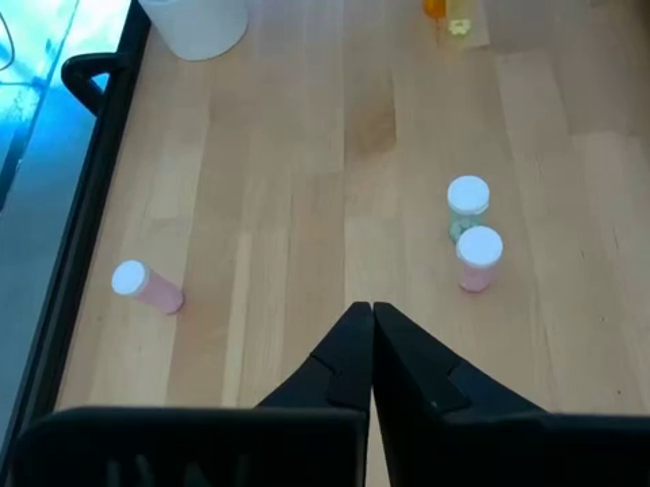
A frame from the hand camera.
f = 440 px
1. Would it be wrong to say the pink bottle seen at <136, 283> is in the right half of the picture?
yes
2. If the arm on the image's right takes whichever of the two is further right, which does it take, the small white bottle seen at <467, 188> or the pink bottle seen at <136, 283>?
the small white bottle
